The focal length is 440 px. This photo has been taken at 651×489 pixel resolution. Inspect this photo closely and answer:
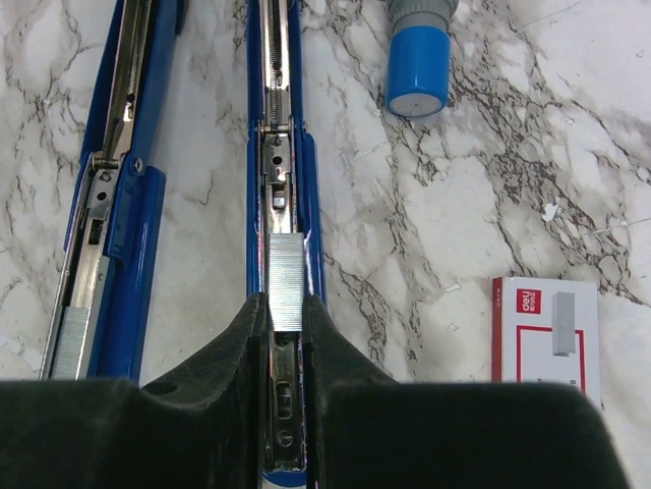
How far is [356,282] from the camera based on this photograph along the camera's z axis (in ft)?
0.652

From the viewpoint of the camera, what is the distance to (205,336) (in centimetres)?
19.5

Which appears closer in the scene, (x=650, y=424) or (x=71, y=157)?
(x=650, y=424)

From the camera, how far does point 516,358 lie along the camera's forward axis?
18.2cm

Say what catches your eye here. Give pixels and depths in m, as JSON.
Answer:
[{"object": "stapler", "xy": [279, 183], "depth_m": 0.181}, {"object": "blue-capped cylinder", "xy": [419, 56], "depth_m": 0.191}, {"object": "marble table", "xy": [482, 204], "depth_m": 0.205}, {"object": "white box", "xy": [545, 337], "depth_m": 0.183}]

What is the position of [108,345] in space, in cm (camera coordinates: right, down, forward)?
(-9.2, 4.3, 18.2)

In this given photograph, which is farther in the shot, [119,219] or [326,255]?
[326,255]

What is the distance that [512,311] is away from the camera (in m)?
0.185

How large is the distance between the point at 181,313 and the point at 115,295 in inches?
1.15

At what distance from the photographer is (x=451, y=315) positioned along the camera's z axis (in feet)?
0.642

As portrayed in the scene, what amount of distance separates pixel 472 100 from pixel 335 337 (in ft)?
0.527

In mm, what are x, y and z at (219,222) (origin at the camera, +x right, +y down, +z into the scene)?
(-50, -10, 205)

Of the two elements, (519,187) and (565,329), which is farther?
(519,187)

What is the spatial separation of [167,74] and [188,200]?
0.064m

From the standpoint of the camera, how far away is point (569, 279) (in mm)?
198

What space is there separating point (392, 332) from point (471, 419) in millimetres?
165

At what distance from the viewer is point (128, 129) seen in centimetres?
18.8

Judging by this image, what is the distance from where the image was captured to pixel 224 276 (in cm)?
20.0
